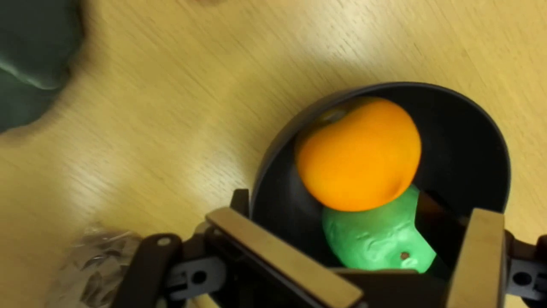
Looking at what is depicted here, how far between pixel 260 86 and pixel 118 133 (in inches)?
4.04

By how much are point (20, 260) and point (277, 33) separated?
10.11 inches

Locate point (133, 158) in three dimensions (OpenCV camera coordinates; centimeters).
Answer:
(-10.0, 0.2, 22.3)

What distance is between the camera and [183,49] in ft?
0.658

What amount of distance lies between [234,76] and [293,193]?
96 mm

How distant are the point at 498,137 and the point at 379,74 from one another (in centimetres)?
8.5

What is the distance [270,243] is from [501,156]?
0.173 m

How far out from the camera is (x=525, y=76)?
245mm

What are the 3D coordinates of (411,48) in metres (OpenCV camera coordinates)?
(0.097, -0.076, 0.222)

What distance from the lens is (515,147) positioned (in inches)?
10.70

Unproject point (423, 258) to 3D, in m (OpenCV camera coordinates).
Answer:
(0.091, 0.062, 0.191)

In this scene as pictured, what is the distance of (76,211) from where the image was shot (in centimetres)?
23.3

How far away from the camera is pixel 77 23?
17.8cm

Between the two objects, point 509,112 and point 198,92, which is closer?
point 198,92

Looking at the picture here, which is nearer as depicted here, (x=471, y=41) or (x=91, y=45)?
(x=91, y=45)

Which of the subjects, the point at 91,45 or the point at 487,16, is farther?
the point at 487,16

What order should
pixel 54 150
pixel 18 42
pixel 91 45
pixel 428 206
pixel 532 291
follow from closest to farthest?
1. pixel 532 291
2. pixel 428 206
3. pixel 18 42
4. pixel 91 45
5. pixel 54 150

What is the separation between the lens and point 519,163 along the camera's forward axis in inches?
10.97

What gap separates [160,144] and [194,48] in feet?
0.232

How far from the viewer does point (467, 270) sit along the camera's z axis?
81mm

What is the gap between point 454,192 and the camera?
0.232 metres

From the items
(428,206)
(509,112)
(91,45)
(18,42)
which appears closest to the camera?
(428,206)

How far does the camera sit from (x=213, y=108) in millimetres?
218
